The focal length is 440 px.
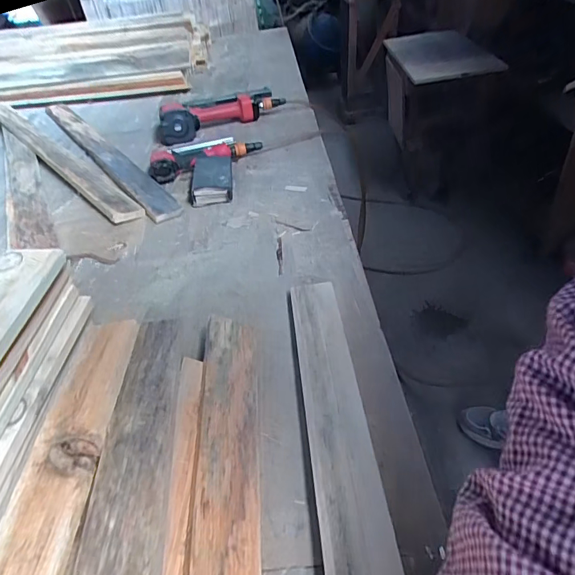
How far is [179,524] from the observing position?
354 millimetres

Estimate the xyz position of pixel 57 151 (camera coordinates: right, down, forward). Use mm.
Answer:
(-520, -308, 993)

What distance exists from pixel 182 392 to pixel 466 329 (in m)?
1.114

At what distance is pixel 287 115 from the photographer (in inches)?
43.55

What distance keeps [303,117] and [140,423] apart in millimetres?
890

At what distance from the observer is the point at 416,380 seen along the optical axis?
1166 millimetres

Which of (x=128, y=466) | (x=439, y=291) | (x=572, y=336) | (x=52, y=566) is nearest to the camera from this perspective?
(x=572, y=336)

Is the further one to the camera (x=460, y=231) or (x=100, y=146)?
(x=460, y=231)

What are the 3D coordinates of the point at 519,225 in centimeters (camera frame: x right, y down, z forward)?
(80.1, -21.3, 151.3)

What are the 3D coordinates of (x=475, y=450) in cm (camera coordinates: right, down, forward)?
(45.0, 39.0, 105.1)

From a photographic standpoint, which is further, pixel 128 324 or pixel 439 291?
pixel 439 291

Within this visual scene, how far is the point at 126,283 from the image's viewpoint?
0.655 m

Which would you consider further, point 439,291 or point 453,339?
point 439,291

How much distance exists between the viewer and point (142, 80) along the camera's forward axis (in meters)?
1.312

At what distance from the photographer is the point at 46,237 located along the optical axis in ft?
2.362

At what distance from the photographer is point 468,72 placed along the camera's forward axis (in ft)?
5.121

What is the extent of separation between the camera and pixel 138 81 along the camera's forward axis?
1316 mm

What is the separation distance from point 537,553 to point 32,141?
46.74 inches

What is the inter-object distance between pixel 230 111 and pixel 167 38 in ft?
1.716

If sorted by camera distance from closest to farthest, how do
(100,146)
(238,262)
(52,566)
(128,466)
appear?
1. (52,566)
2. (128,466)
3. (238,262)
4. (100,146)

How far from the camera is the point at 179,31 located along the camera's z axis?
138.2 centimetres

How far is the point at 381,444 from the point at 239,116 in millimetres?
887

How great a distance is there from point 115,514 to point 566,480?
12.09 inches
